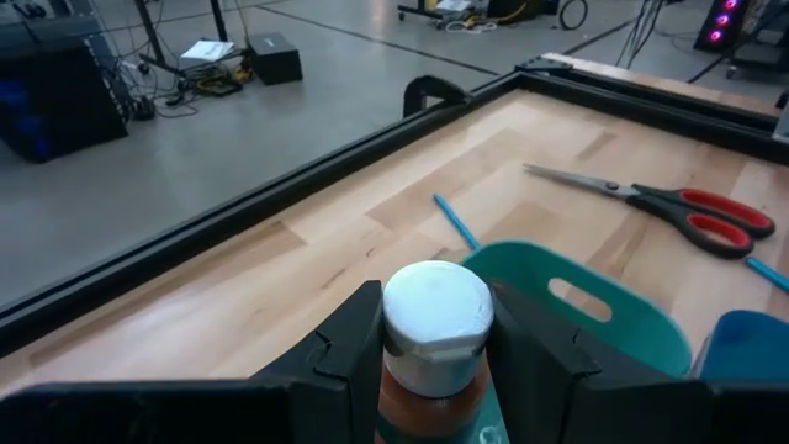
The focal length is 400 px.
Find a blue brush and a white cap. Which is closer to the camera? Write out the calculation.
Blue brush: at (453, 217), depth ≈ 32.7 cm
White cap: at (437, 295), depth ≈ 9.8 cm
Comparison: 9.8 < 32.7
Answer: white cap
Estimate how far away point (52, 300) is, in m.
0.240
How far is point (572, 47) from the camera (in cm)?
351.7
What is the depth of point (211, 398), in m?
0.035
